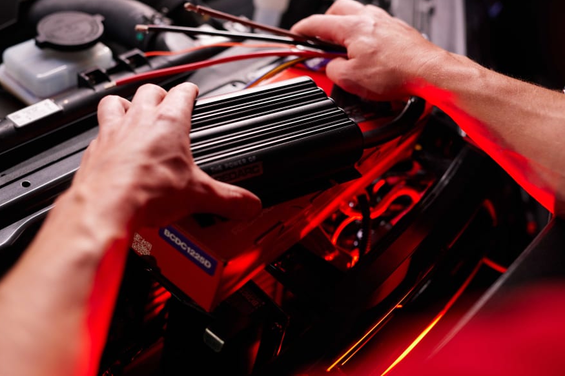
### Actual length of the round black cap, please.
6.1cm

